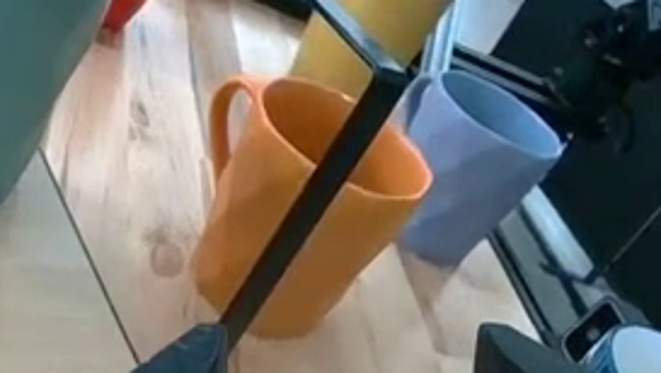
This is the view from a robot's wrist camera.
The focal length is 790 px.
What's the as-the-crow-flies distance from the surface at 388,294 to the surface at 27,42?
26.6 cm
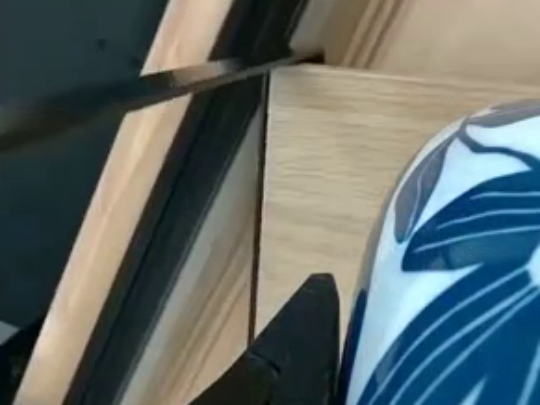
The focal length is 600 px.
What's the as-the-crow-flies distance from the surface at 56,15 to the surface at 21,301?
66.1 cm
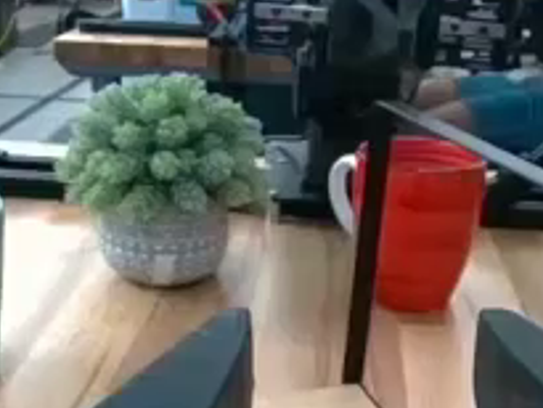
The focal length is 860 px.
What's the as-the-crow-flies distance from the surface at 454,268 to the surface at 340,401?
21.9 cm
